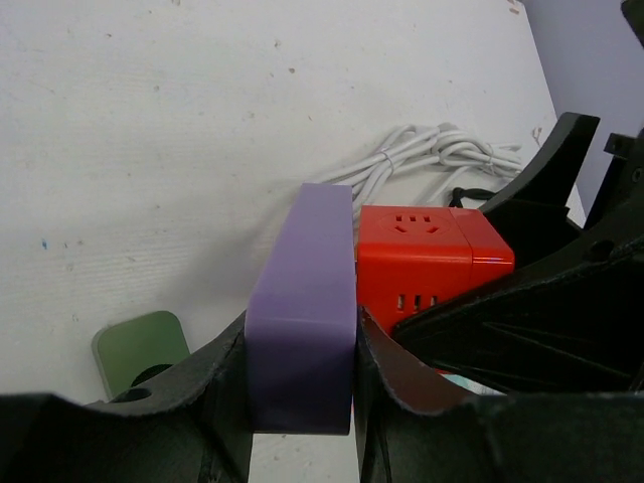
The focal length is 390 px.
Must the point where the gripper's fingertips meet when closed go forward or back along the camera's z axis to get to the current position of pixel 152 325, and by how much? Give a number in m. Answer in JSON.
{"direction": "forward", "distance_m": 0.081}

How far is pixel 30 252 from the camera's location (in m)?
0.227

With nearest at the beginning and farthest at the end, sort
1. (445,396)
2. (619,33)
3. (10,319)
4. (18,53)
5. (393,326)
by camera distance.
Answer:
(445,396) → (393,326) → (10,319) → (18,53) → (619,33)

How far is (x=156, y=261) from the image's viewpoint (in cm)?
26.5

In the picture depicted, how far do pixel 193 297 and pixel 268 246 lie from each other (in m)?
0.071

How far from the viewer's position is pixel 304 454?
0.968ft

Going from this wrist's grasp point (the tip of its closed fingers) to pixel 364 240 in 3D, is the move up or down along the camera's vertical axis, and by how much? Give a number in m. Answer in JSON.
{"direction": "up", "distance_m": 0.026}

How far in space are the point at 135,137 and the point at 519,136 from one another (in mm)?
531

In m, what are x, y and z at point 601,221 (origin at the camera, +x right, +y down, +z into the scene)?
(0.089, -0.008, 0.127)

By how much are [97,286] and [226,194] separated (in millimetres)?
110

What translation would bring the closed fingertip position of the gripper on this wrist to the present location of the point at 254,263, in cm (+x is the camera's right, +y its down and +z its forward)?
(-4.9, -1.0, 15.6)

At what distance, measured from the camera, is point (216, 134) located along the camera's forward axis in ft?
1.013

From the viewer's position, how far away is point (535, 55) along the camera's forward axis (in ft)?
2.219

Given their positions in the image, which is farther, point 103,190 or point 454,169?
point 454,169

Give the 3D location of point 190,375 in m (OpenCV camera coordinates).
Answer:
(-0.029, 0.027, 0.082)

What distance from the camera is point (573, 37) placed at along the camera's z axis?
0.692m

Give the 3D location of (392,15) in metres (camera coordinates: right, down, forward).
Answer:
(0.078, -0.276, 0.469)

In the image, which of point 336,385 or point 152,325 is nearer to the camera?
point 336,385

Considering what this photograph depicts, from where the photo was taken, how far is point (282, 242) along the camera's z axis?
0.489 ft

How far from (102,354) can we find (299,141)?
22.9 cm

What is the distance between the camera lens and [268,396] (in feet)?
0.373

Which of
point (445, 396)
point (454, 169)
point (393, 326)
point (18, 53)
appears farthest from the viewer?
point (454, 169)

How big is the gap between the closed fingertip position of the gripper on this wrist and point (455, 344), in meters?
0.058

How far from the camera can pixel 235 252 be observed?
0.298 meters

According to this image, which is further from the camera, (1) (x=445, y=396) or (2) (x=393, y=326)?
(2) (x=393, y=326)

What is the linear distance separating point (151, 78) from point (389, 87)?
0.256 m

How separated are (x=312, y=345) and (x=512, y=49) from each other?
0.698m
